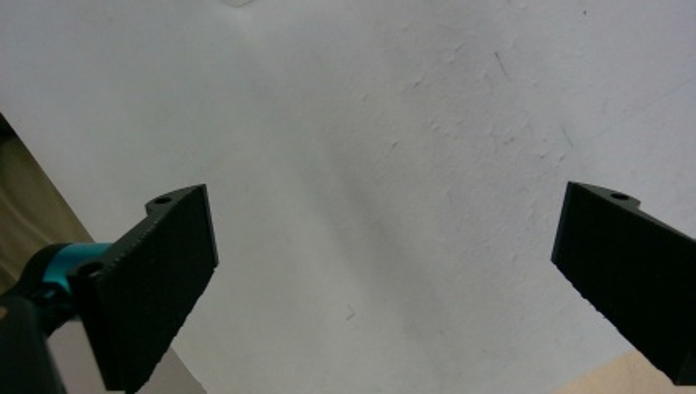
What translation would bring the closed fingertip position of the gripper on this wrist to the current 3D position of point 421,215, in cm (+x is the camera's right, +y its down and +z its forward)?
(3.1, 0.4, 7.9)

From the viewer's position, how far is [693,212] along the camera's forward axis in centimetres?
19.0

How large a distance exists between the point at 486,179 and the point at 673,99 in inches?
4.06

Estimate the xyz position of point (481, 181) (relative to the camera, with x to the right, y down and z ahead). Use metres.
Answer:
(0.071, -0.008, 0.189)

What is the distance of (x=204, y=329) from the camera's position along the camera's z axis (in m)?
0.20

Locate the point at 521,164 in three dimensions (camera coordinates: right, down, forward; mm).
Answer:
(92, -17, 188)

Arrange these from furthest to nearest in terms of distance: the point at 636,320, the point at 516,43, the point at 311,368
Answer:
the point at 311,368 > the point at 516,43 > the point at 636,320

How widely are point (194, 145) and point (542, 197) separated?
187 mm

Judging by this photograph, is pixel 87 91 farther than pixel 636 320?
Yes

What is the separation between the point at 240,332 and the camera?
7.91 inches

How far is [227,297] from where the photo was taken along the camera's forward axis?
198mm

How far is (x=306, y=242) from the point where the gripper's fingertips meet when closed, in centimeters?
8.9

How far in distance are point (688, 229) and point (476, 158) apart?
0.400 ft

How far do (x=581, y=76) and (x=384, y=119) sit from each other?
0.338ft

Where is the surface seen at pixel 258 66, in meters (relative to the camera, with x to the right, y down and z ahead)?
(-0.045, -0.067, 0.182)

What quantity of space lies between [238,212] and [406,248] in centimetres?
9.2

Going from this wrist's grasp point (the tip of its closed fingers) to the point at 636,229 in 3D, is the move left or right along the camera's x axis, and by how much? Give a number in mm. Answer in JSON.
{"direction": "right", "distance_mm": 51}

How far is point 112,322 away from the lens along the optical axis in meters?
0.06

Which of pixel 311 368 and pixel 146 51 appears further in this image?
pixel 311 368

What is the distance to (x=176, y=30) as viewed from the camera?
180 millimetres

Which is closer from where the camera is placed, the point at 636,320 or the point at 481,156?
the point at 636,320

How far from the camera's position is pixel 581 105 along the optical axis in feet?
0.60

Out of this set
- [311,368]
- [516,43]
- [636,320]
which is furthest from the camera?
[311,368]

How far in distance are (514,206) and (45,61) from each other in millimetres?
256

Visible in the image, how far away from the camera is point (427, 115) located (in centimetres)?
18.5

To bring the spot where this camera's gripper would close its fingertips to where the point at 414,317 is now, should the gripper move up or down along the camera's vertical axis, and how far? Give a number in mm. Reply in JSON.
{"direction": "down", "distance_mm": 61}

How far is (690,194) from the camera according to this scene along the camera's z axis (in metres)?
0.19
